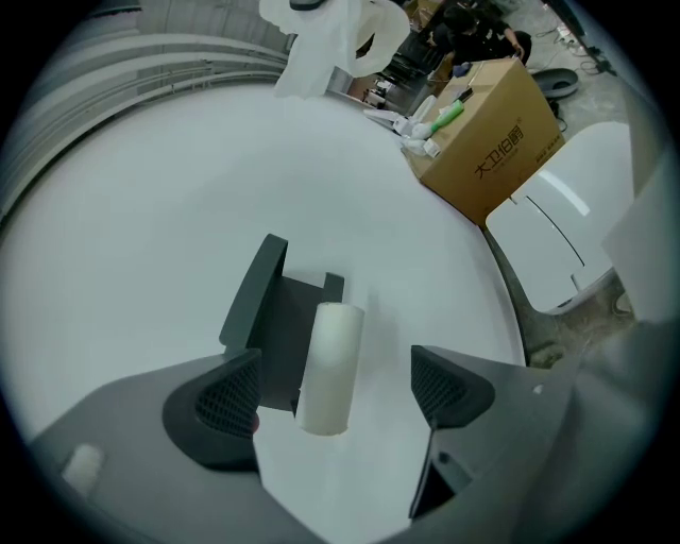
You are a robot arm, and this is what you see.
* **greater camera distance (the spot at <461, 343>, the spot at <412, 143>):** the spot at <412, 143>
* **farther object (the spot at <249, 192> | the spot at <447, 175>):** the spot at <447, 175>
* **nearer item, the spot at <392, 362> vs the spot at <293, 192>:** the spot at <392, 362>
* **dist the spot at <293, 192> to the spot at <392, 362>:** 379 mm
* **the spot at <419, 328> distance to camera:** 270 mm
